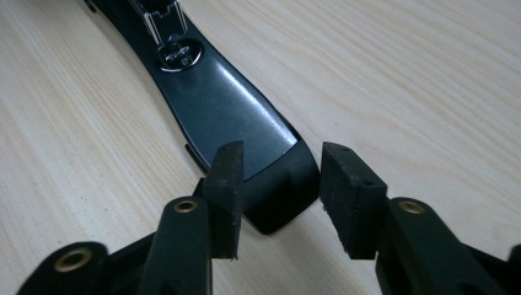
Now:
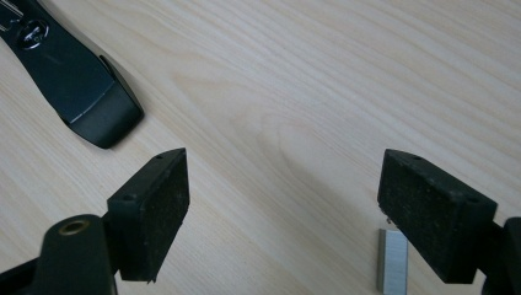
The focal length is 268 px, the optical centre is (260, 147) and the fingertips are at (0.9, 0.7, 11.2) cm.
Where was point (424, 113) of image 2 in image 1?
out of view
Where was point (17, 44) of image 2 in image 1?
[157, 63]
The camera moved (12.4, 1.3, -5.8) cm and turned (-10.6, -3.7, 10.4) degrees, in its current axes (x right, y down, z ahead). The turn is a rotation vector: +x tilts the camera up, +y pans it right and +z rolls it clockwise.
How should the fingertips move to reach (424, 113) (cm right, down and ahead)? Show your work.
Match in image 1: out of view, so can't triangulate
Depth by eye ≈ 17.1 cm
Right of the camera = (x − centre x) × depth ÷ focal length = (424 − 260) × 17.1 ÷ 268 = 10.5 cm
Down from the camera = (y − centre y) × depth ÷ focal length = (113 − 147) × 17.1 ÷ 268 = -2.2 cm
From the fingertips = (right, down, depth) − fingertips = (10.5, -2.2, 17.1) − (0.9, 0.7, 11.2) = (9.6, -2.9, 5.9) cm
Between the fingers? no
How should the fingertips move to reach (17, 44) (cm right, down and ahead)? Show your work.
Match in image 1: (157, 63)
Lens distortion: small
With the camera's turn undone = (157, 63) rotated by (10.6, 3.7, -10.4) degrees = (151, 28)
Shift in x = 151 − 17 = 134 px
Pixels from centre = 151 − 260 = -109 px
Depth = (focal length × move right − pixels from centre × move ahead) ÷ shift = (268 × 12.4 − (-109) × (-5.8)) ÷ 134 = (3323.2 − 632.2) ÷ 134 = 2691 ÷ 134 = 20.1 cm
Right of the camera = (x − centre x) × depth ÷ focal length = (17 − 260) × 20.1 ÷ 268 = -18.2 cm
Down from the camera = (y − centre y) × depth ÷ focal length = (44 − 147) × 20.1 ÷ 268 = -7.7 cm
From the fingertips = (right, down, depth) − fingertips = (-18.2, -7.7, 20.1) − (0.9, 0.7, 11.2) = (-19.1, -8.4, 8.9) cm
Between the fingers? no
